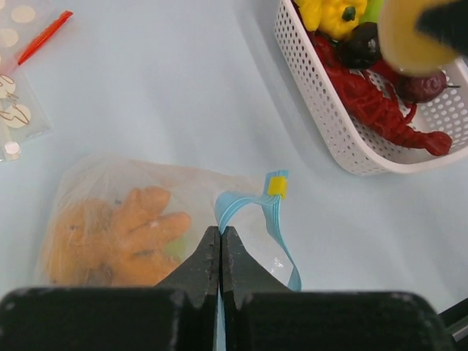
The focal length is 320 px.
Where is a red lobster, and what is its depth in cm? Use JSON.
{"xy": [377, 111], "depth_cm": 43.5}
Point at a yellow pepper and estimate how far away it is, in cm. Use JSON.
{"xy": [341, 15], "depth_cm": 46.8}
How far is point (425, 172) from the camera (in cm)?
49.7
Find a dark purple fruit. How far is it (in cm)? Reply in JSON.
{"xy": [357, 52], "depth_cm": 45.8}
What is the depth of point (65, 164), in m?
0.371
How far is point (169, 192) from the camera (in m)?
0.375
